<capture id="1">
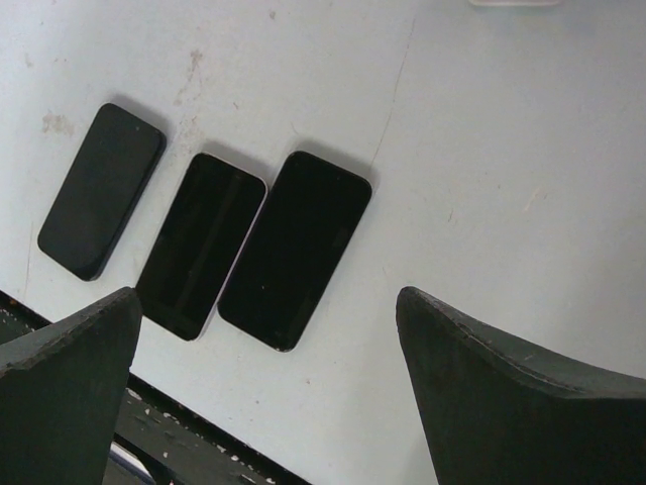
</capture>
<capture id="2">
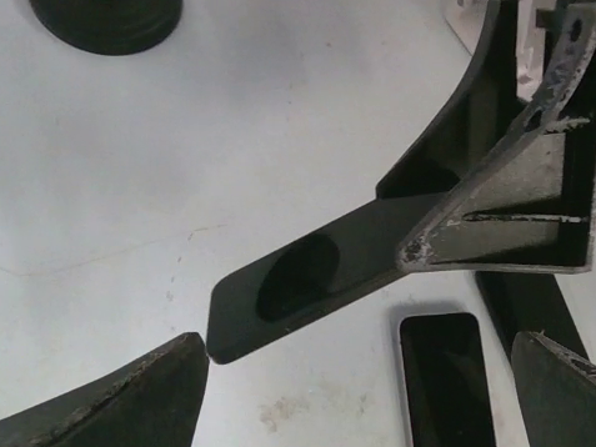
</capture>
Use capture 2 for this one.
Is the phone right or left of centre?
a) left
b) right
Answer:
b) right
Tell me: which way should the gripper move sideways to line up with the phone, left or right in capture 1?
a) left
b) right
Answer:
a) left
